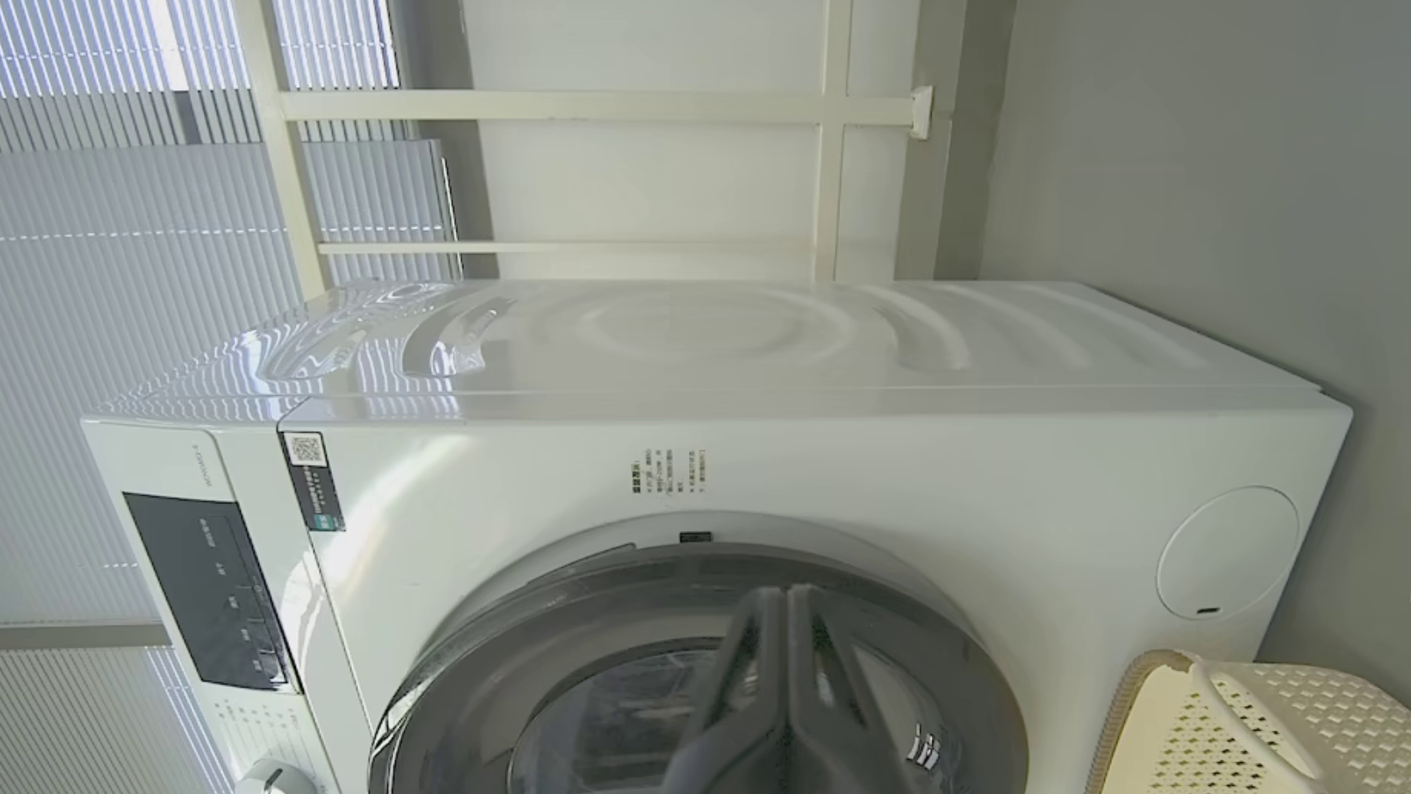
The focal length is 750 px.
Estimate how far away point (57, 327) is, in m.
1.06
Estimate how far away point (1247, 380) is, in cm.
47.8
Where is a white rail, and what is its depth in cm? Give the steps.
Position in the image: (828, 108)
Edge pixels: (260, 118), (928, 118)
Apparent size = 928 - 260 = 668 px
Physical size ~ 81.8 cm
Depth = focal length * physical size / apparent size = 750 * 81.8 / 668 = 91.8 cm
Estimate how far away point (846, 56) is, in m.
0.96
